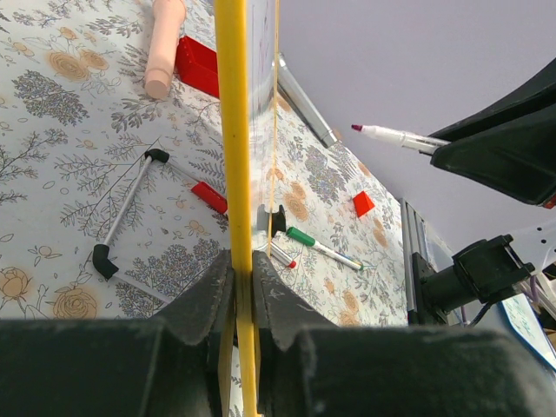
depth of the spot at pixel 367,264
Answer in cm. ~56.8 centimeters
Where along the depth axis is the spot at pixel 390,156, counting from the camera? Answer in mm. ~872 millimeters
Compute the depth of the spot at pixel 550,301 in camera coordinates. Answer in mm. ~1386 millimeters
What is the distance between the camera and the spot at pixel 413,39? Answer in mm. ~748 millimeters
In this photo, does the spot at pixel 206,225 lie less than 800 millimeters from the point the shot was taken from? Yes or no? yes
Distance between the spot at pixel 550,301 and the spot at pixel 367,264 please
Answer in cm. ~118.8 centimeters
